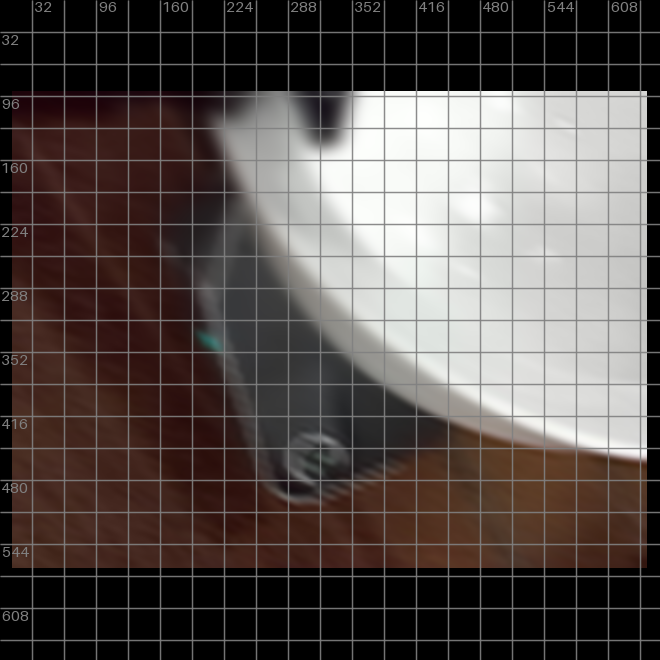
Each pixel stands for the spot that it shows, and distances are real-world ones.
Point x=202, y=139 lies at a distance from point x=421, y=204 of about 61 cm.
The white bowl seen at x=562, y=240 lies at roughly 15 cm from the camera.
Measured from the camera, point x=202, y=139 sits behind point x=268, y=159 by 56 cm.
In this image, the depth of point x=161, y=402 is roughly 69 cm.
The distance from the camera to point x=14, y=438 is 64 cm.
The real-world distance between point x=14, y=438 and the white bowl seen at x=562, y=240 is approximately 73 cm.
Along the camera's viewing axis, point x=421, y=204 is 15 cm out.
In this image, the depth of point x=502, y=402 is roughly 10 cm.
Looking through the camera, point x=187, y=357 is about 69 cm away.
